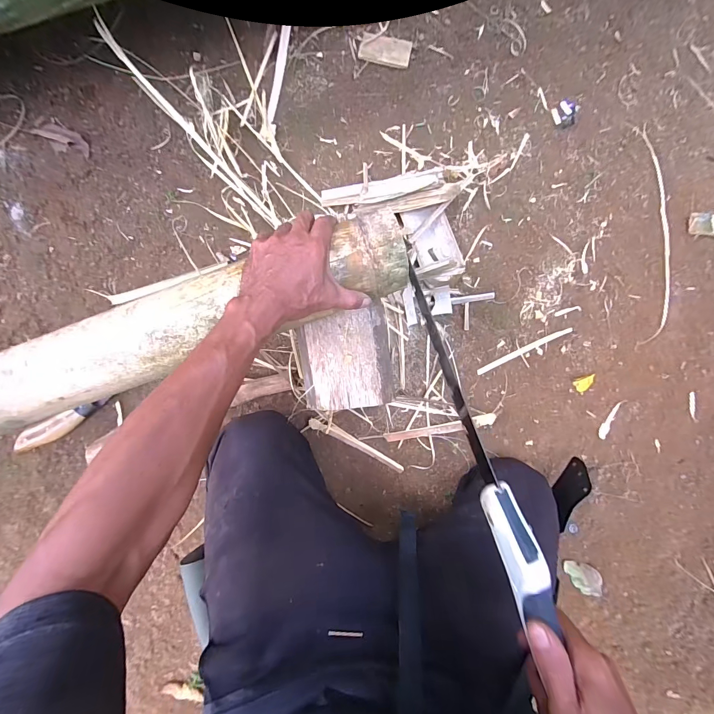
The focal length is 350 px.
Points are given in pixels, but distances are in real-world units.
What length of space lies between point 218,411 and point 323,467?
1.203 feet

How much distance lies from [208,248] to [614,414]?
0.772m

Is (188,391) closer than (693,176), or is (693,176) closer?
(188,391)

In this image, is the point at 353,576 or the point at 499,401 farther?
the point at 499,401

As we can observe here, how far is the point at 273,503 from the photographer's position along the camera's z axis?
44.4 cm

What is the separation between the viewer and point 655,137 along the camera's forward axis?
1.930 feet

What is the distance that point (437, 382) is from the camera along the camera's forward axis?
0.611 m

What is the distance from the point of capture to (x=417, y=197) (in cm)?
56.3

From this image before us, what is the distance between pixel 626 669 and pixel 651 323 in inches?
25.56

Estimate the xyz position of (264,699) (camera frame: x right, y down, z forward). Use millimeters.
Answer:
(-93, 347, 351)

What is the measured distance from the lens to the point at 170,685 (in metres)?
0.655

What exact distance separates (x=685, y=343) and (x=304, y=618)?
2.438 ft

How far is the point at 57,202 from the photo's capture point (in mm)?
568

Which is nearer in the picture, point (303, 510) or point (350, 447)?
point (303, 510)

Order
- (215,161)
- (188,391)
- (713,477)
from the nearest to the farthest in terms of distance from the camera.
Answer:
(188,391) < (215,161) < (713,477)

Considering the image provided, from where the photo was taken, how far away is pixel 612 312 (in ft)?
2.002

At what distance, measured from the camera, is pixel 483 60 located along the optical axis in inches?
22.89

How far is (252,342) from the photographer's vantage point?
30.4cm

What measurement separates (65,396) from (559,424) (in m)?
0.736

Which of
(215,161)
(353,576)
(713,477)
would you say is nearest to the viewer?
(353,576)

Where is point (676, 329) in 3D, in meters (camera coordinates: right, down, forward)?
(0.561, -0.049, 0.607)

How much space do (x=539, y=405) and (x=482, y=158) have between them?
0.442m

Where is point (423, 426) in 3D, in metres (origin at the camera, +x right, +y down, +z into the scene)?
(0.117, 0.122, 0.610)
